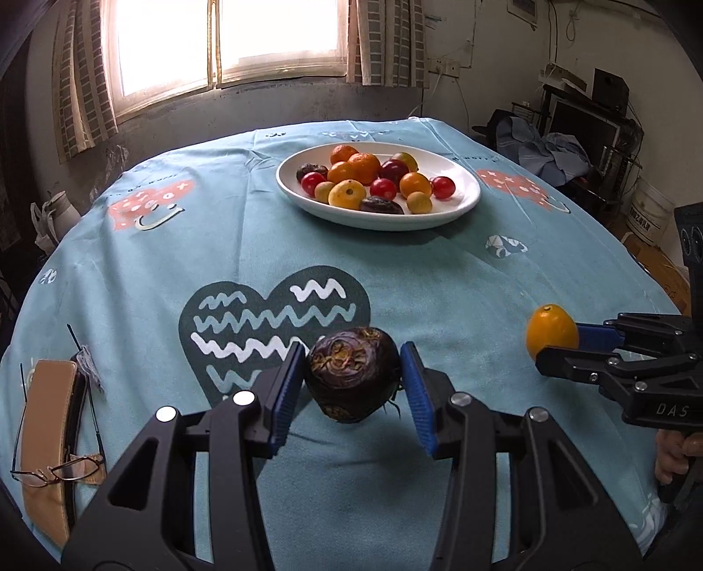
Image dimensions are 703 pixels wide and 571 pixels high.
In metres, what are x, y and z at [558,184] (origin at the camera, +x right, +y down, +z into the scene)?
(0.780, -0.354, 0.746)

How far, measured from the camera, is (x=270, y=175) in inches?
14.21

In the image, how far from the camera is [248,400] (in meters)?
0.074

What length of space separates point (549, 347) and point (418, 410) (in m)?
0.095

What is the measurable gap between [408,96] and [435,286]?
3.821ft

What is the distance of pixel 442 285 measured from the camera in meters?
0.215

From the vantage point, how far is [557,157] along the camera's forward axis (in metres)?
0.790

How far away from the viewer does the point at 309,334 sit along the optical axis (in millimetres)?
178

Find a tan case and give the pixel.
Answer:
(46, 422)

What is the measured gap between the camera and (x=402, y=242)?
0.257 metres

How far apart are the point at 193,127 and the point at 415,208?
1.076 metres

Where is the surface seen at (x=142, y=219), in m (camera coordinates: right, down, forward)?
(-0.277, -0.078, 0.274)

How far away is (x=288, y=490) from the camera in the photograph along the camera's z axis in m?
0.103

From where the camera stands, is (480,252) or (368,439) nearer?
(368,439)

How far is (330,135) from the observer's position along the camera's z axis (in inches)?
18.85

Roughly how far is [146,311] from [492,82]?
1638 mm

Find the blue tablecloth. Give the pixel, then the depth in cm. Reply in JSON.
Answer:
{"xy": [132, 286], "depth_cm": 19.6}
